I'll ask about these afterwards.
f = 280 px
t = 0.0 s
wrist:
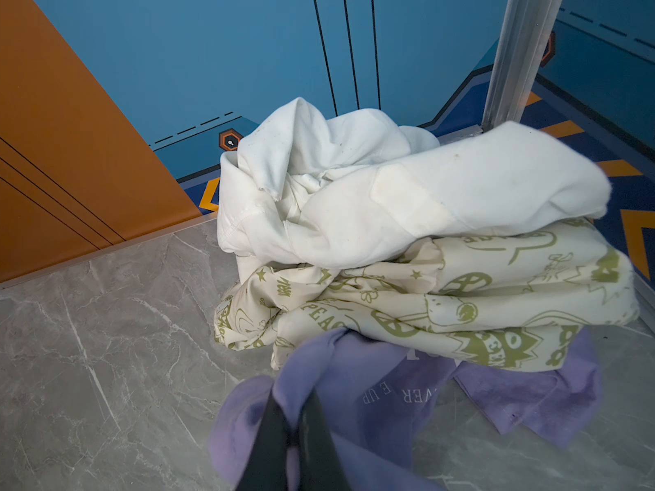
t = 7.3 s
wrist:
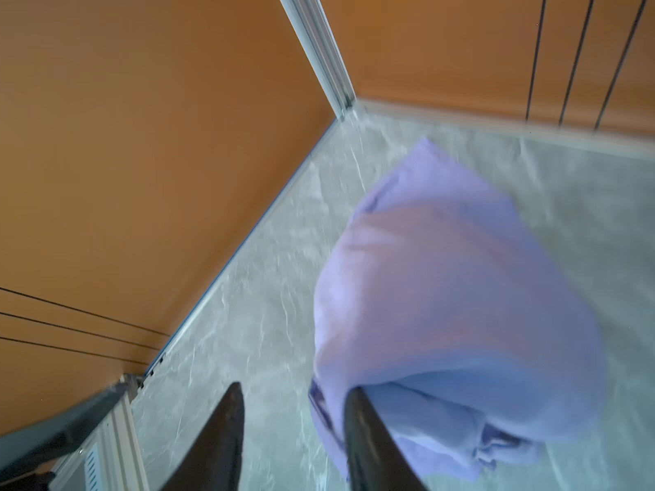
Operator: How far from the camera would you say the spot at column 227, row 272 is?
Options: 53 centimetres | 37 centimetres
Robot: 53 centimetres
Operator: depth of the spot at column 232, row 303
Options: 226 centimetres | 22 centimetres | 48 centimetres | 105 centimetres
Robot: 48 centimetres
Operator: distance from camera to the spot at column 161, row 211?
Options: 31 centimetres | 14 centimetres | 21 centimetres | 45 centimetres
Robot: 45 centimetres
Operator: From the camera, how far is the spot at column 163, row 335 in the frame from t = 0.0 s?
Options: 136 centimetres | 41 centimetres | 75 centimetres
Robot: 41 centimetres
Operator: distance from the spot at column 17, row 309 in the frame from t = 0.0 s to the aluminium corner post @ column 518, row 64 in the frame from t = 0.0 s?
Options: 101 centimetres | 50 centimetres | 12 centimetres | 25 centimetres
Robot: 101 centimetres
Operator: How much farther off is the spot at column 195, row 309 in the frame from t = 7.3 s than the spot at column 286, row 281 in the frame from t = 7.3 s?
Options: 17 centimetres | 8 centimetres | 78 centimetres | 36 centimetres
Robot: 8 centimetres
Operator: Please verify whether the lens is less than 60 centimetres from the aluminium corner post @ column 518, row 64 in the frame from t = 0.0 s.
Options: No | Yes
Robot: Yes
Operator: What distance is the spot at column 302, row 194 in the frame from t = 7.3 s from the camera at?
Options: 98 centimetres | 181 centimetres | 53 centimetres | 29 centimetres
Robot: 53 centimetres
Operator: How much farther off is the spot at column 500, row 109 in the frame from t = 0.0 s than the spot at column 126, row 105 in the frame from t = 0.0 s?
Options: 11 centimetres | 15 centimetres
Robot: 11 centimetres
